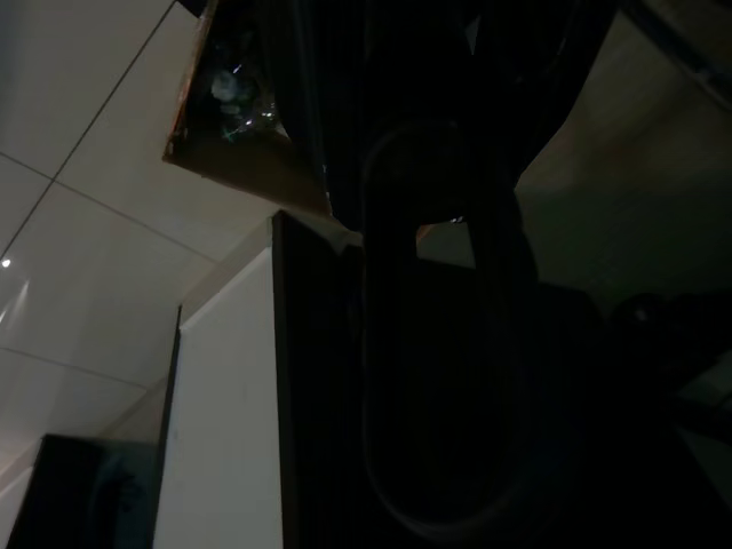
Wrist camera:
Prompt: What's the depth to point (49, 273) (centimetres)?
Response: 94.2 centimetres

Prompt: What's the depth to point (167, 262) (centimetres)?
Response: 97.2 centimetres

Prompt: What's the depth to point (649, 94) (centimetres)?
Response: 87.2 centimetres

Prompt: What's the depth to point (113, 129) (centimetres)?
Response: 77.2 centimetres

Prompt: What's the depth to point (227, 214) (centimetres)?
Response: 91.4 centimetres

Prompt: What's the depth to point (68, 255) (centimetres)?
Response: 92.1 centimetres

